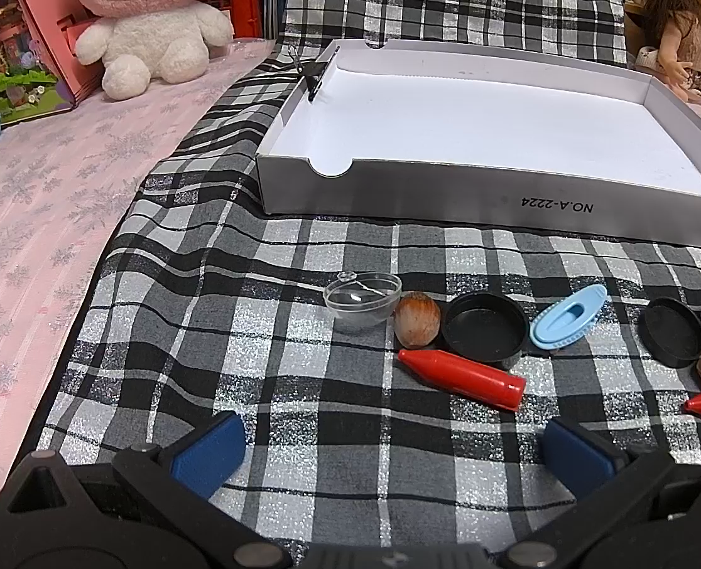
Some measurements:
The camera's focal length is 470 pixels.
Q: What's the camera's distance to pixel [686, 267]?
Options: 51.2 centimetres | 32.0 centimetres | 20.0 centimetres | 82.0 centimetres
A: 20.0 centimetres
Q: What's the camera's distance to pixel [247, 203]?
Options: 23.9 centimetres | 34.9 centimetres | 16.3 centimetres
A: 23.9 centimetres
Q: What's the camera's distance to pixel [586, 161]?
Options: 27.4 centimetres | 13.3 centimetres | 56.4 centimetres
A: 27.4 centimetres
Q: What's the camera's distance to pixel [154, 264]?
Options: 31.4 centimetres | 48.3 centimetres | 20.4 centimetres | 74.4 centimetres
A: 20.4 centimetres
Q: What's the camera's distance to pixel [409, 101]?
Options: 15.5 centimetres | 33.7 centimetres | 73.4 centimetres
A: 33.7 centimetres
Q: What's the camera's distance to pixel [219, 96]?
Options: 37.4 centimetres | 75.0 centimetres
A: 37.4 centimetres
